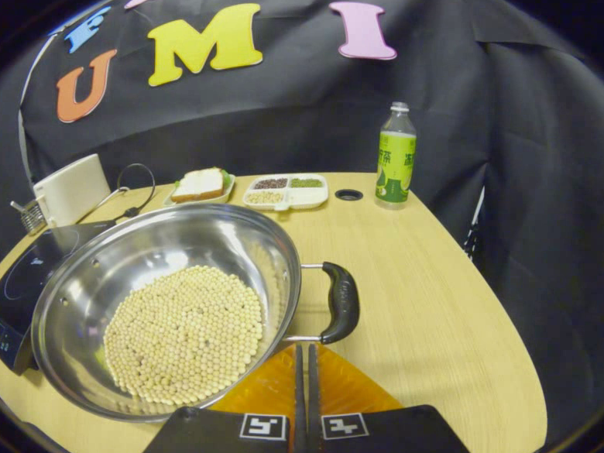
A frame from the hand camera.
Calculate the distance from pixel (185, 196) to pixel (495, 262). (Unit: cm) It comes to 86.8 cm.
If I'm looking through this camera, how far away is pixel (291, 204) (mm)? About 428 mm from the camera.
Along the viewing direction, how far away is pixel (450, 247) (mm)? It's 309 mm away.
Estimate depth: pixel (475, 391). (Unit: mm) 124 mm from the camera.
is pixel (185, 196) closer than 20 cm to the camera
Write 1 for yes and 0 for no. 0
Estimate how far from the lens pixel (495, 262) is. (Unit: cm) Estimated at 60.3 cm.
